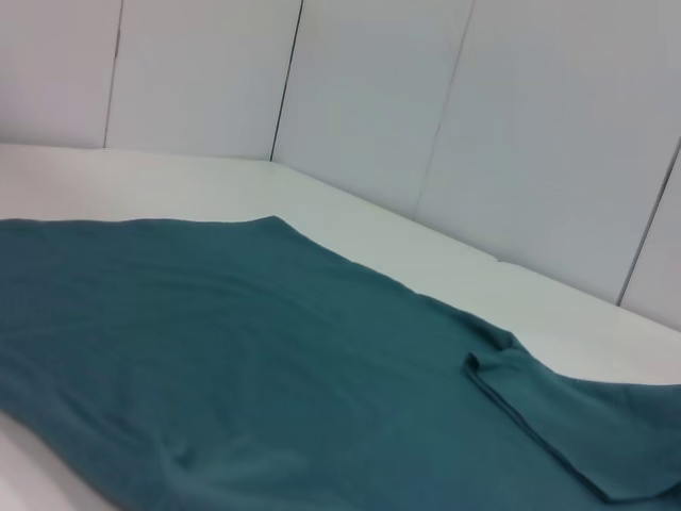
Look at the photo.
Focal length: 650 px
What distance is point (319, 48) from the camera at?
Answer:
50.3 inches
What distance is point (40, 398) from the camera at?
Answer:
15.7 inches
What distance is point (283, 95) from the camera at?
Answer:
53.0 inches
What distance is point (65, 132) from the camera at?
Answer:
41.7 inches
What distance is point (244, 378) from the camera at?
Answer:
18.7 inches
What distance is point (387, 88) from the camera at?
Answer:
46.6 inches
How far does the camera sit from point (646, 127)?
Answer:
35.2 inches
